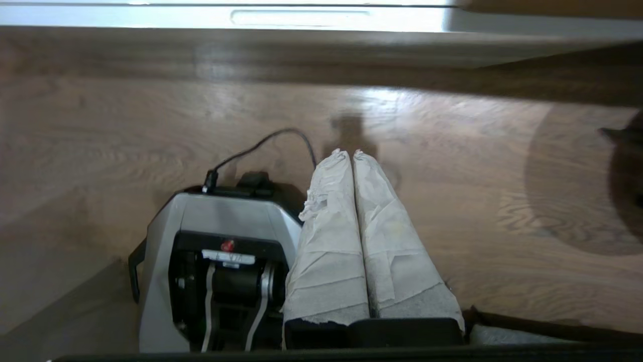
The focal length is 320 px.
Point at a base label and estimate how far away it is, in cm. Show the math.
Location: (230, 257)
Endpoints: (202, 254), (255, 260)
Span in the image = √((255 − 202)² + (260 − 254)²) = 53 px
Real span ≈ 13.3 cm
Distance = focal length × real span ÷ span in the image = 320 × 13.3 ÷ 53 = 80.3 cm
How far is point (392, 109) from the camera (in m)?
0.853
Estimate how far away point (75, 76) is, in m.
0.979
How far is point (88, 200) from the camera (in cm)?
109.7
